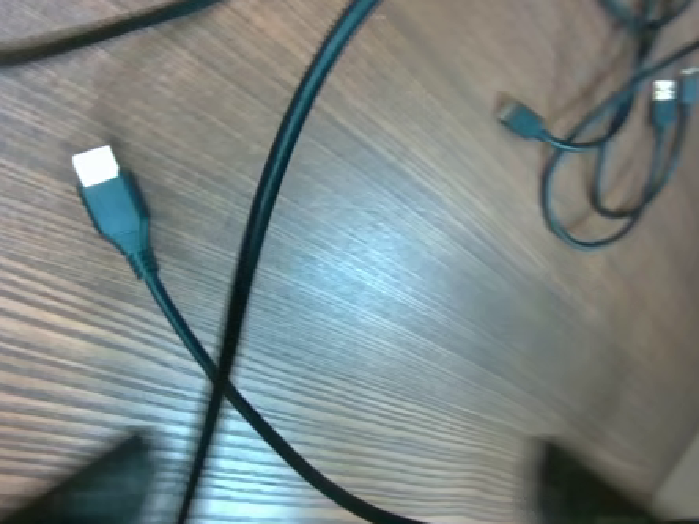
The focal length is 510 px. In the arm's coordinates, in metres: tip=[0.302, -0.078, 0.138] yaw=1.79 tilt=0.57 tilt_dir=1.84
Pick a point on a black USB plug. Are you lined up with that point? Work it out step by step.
Black USB plug: pixel (109, 192)
Going straight down, the gripper lands at: (150, 221)
Offset right in the image ≈ -0.016 m
Offset up in the image ≈ 0.018 m
Image right, in the arm's axes = (cos(yaw), sin(yaw)) = (cos(1.79), sin(1.79)) = (-0.217, 0.976)
Image up, in the arm's axes = (-sin(yaw), cos(yaw)) = (-0.976, -0.217)
Move = offset right × image right + offset up × image up = -0.016 × (-0.217, 0.976) + 0.018 × (-0.976, -0.217) = (-0.014, -0.020) m
Goal = tip + move = (0.302, -0.078) + (-0.014, -0.020) = (0.288, -0.098) m
Length of the move = √((-0.014)² + (-0.020)²) = 0.024 m
Lined up (within 0.02 m)? 0.024 ≥ 0.02, so no
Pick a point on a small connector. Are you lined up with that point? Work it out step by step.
Small connector: pixel (523, 121)
Going straight down, the gripper lands at: (150, 221)
Offset right in the image ≈ 0.223 m
Offset up in the image ≈ 0.026 m
Image right, in the arm's axes = (cos(yaw), sin(yaw)) = (cos(1.79), sin(1.79)) = (-0.217, 0.976)
Image up, in the arm's axes = (-sin(yaw), cos(yaw)) = (-0.976, -0.217)
Move = offset right × image right + offset up × image up = 0.223 × (-0.217, 0.976) + 0.026 × (-0.976, -0.217) = (-0.074, 0.212) m
Goal = tip + move = (0.302, -0.078) + (-0.074, 0.212) = (0.228, 0.134) m
Length of the move = √((-0.074)² + 0.212²) = 0.225 m
Lined up (within 0.02 m)? 0.225 ≥ 0.02, so no
